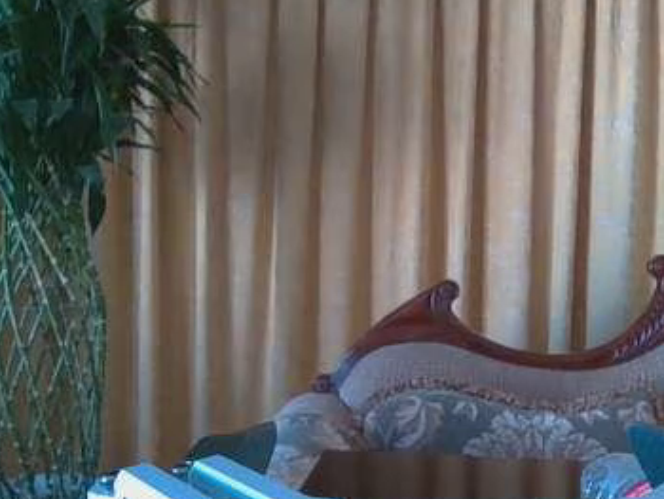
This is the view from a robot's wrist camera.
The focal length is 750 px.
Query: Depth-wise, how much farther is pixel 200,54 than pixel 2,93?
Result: 0.75 metres
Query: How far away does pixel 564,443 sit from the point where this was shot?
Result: 1.62 metres
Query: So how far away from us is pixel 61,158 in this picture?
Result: 1.93 metres
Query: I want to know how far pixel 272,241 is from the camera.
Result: 2.59 metres
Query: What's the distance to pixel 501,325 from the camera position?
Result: 2.44 metres
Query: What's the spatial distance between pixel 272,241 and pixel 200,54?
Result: 0.68 metres
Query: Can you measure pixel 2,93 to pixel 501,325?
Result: 1.58 metres
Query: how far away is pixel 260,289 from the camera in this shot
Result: 2.61 metres
